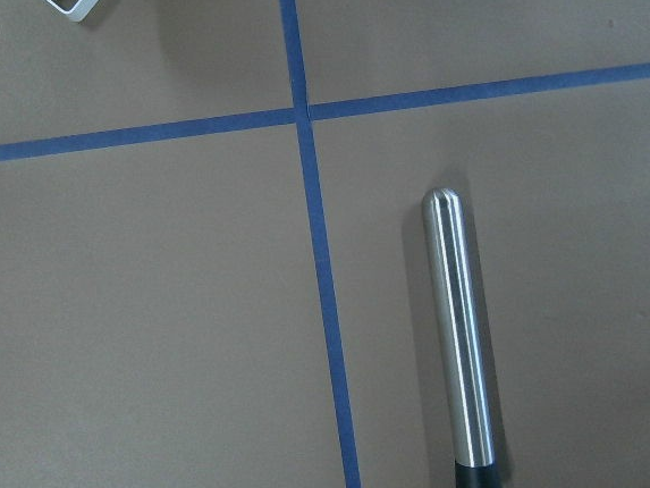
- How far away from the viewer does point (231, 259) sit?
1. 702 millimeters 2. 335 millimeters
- 2
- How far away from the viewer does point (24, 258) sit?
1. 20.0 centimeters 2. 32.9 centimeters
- 2
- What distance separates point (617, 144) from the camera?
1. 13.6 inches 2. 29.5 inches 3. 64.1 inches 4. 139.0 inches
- 1
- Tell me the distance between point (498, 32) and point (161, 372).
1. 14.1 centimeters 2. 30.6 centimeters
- 2
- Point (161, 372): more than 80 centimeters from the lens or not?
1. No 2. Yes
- 1
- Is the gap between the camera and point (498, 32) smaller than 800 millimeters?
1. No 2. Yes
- 2
